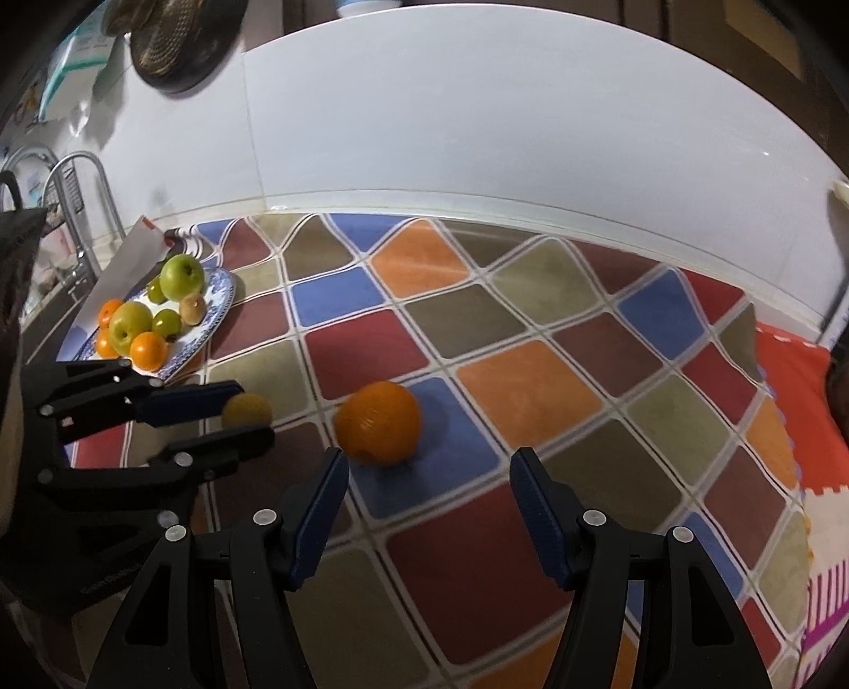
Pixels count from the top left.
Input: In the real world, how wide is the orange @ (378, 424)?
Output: 0.039 m
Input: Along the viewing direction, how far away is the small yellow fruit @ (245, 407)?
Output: 0.135 m
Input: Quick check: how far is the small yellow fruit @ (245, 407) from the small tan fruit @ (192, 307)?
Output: 0.161 m
